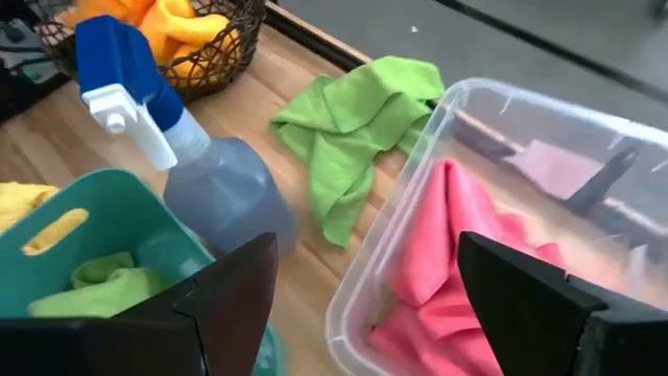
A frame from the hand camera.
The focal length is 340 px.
1. Suppose the arm on whichever side of the frame is closer handles the lime green cloth near column 115, row 285. Is that the right-side arm?
no
2. Which side of the lime green cloth near column 115, row 285 do I nudge, right or left, so it ends up closer to the middle of the image?
left
